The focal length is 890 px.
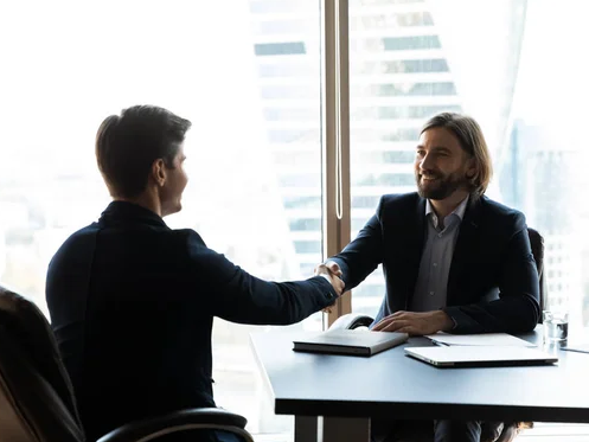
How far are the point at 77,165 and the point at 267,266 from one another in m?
0.90

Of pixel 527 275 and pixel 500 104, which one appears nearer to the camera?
pixel 527 275

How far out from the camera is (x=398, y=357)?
6.37ft

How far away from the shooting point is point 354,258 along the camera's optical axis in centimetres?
291

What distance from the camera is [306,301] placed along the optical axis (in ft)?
7.19

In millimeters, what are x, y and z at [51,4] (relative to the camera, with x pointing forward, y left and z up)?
(3621, 986, 880)

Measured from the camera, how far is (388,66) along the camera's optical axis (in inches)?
150

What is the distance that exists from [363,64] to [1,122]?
1517 mm

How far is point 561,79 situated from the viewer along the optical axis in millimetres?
3888

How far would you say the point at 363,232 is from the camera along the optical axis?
3013 mm

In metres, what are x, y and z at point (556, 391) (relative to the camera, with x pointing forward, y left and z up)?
(1.63, -0.48, -0.31)

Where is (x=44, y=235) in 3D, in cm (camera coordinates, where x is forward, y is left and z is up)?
(369, 103, -6)

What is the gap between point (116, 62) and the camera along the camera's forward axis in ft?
12.0

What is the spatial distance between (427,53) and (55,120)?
158 centimetres

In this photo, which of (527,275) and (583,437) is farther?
(583,437)

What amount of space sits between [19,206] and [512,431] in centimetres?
222

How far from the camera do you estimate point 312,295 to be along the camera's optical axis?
2.24 meters

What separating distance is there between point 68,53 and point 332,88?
1089mm

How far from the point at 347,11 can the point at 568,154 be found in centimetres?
116

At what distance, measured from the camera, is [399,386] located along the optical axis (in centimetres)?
164

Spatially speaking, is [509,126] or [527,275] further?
[509,126]
